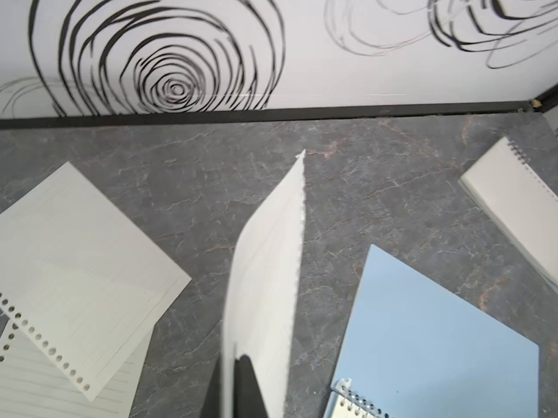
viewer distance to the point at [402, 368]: 39.0 cm
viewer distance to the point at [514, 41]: 52.2 cm
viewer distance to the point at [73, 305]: 28.4 cm
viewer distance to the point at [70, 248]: 30.0 cm
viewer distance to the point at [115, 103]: 38.1 cm
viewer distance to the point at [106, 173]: 34.2 cm
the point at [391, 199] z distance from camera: 47.5 cm
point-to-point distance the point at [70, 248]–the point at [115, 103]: 19.8 cm
